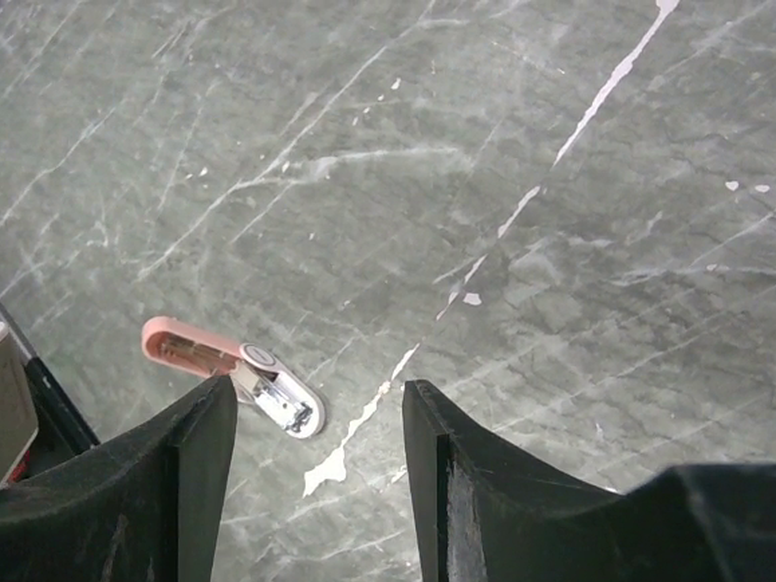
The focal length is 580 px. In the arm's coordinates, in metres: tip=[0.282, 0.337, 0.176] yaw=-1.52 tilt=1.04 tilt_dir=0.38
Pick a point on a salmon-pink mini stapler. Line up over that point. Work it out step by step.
Salmon-pink mini stapler: at (189, 349)
Spot straight below the gripper: (490, 380)
Offset right in the picture ≈ -0.158 m
Offset up in the picture ≈ 0.017 m
Picture right, in the arm's axes = (cos(yaw), sin(yaw)) = (cos(-1.52), sin(-1.52)) = (0.051, -0.999)
Picture up, in the arm's axes = (-sin(yaw), cos(yaw)) = (0.999, 0.051)
Move = offset right × picture right + offset up × picture up = -0.158 × (0.051, -0.999) + 0.017 × (0.999, 0.051) = (0.009, 0.159) m
Goal = tip + move = (0.282, 0.337) + (0.009, 0.159) = (0.291, 0.496) m
Distance to move = √(0.009² + 0.159²) = 0.159 m
Already lined up (within 0.02 m)? 0.159 ≥ 0.02, so no
